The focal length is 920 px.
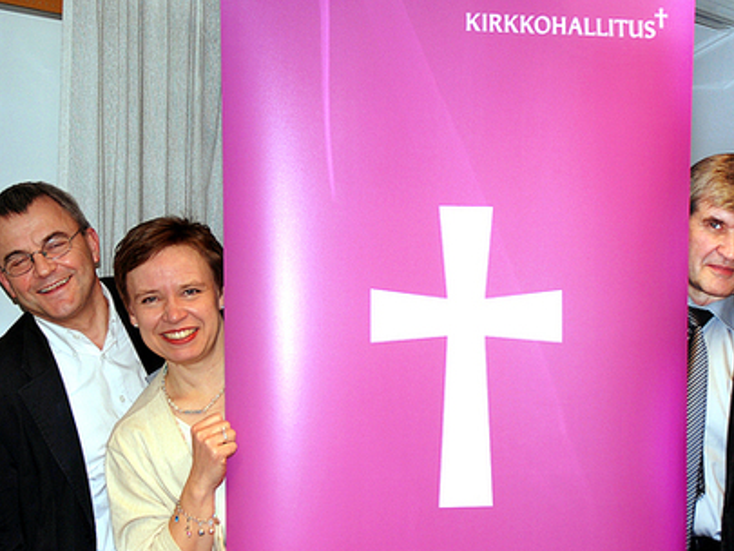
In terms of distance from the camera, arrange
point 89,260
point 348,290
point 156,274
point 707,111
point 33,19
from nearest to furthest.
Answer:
point 348,290 → point 156,274 → point 89,260 → point 33,19 → point 707,111

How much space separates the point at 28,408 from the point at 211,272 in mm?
543

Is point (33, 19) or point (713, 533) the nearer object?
point (713, 533)

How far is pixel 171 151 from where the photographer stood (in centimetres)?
285

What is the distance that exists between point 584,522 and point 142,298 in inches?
36.0

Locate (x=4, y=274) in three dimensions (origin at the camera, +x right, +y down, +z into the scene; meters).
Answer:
(-0.79, 0.00, 2.06)

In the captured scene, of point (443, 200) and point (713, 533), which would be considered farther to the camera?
point (713, 533)

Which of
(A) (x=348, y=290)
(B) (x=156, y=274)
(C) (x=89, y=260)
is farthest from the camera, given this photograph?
(C) (x=89, y=260)

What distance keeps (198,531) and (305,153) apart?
2.24ft

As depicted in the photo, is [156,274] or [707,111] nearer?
[156,274]

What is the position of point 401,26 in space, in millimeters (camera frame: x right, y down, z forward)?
(57, -402, 1501)

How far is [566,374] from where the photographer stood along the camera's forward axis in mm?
1522

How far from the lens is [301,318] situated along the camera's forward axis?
4.87ft

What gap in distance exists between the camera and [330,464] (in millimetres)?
1489

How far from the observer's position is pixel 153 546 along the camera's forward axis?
64.9 inches

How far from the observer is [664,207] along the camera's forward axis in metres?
1.55

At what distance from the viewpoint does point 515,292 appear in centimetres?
151

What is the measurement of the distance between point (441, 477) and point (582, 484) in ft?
0.80

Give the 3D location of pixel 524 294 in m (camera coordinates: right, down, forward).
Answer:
(0.26, 0.03, 1.51)

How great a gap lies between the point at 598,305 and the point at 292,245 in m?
0.52

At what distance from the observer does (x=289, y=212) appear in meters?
1.48

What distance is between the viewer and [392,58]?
1498 mm

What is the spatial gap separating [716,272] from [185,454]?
1133 millimetres
